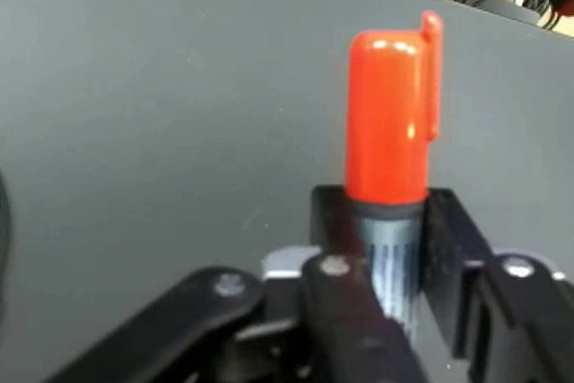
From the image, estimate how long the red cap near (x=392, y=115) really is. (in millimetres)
38 millimeters
